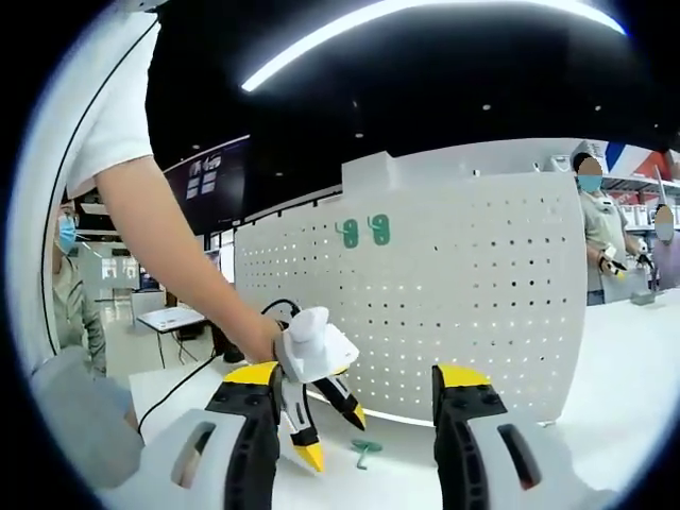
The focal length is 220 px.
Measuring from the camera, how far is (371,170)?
292.2 cm

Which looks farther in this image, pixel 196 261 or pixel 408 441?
pixel 408 441

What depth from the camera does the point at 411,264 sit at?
0.989 feet

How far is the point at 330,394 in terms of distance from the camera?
0.266 metres

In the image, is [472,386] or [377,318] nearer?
[472,386]

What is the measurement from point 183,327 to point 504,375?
2.708 ft

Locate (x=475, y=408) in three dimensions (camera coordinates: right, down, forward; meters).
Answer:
(0.046, 0.055, 0.061)

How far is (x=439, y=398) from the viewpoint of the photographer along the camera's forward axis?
0.078 meters

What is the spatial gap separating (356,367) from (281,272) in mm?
234

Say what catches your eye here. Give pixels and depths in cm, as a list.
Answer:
- hook (366, 449): 23.0 cm

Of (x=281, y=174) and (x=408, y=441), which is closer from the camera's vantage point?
(x=408, y=441)

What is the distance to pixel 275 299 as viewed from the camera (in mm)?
450

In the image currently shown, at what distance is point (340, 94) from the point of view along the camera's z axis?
1959 millimetres

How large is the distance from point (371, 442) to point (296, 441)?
0.410 ft

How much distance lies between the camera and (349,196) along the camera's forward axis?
10.116ft

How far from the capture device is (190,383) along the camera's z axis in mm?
376

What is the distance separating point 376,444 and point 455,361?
0.548ft

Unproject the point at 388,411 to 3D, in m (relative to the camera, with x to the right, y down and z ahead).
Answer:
(0.062, 0.255, 0.314)
